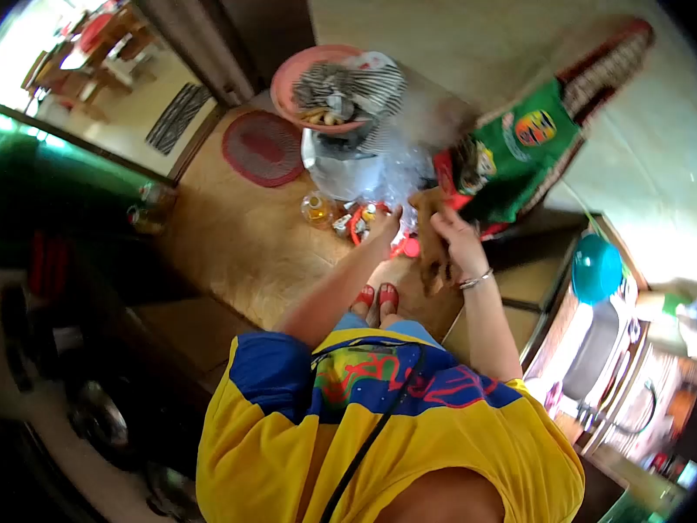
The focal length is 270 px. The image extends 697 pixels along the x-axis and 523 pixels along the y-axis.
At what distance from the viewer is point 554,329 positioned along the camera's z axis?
58.3cm

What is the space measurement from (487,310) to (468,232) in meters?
0.127

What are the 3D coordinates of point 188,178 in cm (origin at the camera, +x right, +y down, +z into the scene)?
(-102.3, -54.2, 143.6)

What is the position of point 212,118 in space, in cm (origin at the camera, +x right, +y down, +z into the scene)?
(-90.7, -97.0, 143.9)

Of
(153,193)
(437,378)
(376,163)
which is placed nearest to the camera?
(437,378)

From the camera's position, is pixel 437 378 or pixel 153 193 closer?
pixel 437 378

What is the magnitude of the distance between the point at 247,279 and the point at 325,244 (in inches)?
19.37

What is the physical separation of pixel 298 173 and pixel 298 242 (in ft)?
1.321

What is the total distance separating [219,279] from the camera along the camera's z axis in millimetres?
1433

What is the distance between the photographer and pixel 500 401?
0.821ft

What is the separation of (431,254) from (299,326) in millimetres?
238

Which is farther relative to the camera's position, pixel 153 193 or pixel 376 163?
pixel 153 193

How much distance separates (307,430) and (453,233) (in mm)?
334

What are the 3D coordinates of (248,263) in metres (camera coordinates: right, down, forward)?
(-0.562, 0.012, 1.432)

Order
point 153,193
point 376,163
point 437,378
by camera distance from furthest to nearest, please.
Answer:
point 153,193 > point 376,163 > point 437,378

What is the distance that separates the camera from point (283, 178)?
4.791ft

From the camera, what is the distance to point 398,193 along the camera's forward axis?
1054 millimetres

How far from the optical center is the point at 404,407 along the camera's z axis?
236mm

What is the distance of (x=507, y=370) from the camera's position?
1.180ft

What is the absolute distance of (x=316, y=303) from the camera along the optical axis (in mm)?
398

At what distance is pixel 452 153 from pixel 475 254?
484 millimetres

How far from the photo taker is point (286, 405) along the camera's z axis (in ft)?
0.704
